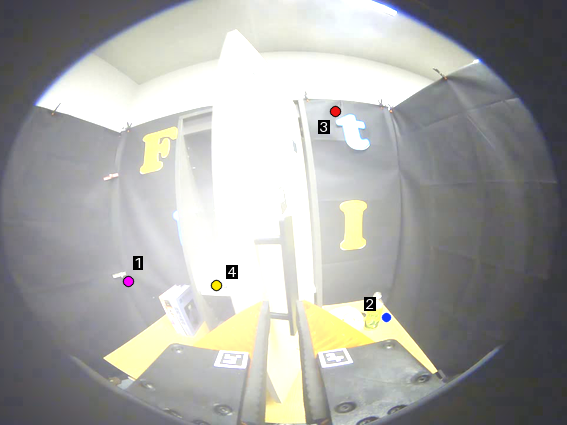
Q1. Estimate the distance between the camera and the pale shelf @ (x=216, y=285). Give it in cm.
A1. The camera is separated from the pale shelf @ (x=216, y=285) by 53.8 centimeters.

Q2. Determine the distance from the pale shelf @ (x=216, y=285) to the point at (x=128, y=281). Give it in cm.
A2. A string stretched from the pale shelf @ (x=216, y=285) to the point at (x=128, y=281) would measure 73.0 centimeters.

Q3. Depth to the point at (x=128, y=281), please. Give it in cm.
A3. From the lens, the point at (x=128, y=281) is about 75.9 centimeters away.

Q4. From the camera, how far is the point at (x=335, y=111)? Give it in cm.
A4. The point at (x=335, y=111) appears at a camera distance of 93.1 centimeters.

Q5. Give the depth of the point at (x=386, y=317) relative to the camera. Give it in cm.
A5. The camera sees the point at (x=386, y=317) at a depth of 64.1 centimeters.

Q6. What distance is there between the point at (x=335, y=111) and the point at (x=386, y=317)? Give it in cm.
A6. A straight line from the point at (x=335, y=111) to the point at (x=386, y=317) would be 123.6 centimeters long.

